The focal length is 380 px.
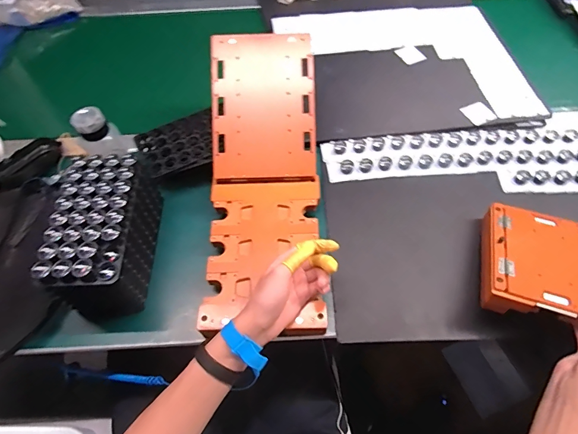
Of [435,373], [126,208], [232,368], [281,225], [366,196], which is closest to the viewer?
[232,368]

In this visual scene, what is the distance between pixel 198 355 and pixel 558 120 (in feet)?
2.384

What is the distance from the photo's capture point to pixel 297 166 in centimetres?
59.7

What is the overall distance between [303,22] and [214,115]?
0.368 metres

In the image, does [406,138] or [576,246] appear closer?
[576,246]

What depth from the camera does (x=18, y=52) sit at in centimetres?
86.8

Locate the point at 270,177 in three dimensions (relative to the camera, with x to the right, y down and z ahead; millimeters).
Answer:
(-29, -62, 596)

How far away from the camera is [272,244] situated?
55.0cm

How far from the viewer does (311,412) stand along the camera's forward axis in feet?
2.025

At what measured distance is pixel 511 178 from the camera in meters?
0.626

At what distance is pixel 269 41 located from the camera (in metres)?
0.615

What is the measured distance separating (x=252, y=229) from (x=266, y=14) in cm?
62.0

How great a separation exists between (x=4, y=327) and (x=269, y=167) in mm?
433

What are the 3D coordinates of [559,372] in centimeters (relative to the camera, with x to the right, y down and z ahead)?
(30.8, 17.6, 42.8)

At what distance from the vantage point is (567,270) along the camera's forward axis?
1.584 feet

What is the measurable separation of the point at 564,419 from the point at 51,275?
0.586 m

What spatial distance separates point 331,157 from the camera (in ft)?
2.161

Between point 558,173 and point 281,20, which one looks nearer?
point 558,173

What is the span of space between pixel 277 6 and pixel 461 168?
610mm

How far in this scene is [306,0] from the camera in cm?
90.0

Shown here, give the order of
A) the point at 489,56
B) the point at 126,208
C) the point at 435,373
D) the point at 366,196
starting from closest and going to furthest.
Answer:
the point at 126,208 → the point at 366,196 → the point at 489,56 → the point at 435,373

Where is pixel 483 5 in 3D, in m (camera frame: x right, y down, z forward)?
(0.466, -0.507, 0.901)

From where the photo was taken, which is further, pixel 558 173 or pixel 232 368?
pixel 558 173
